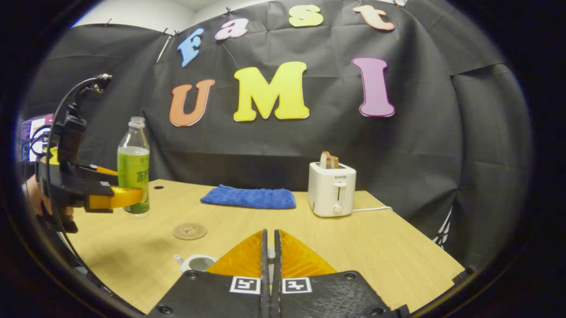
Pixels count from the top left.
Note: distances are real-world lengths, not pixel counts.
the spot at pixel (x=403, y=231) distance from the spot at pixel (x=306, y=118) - 23.1 in
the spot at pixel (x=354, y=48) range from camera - 22.6 in
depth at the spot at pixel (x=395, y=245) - 11.2 in
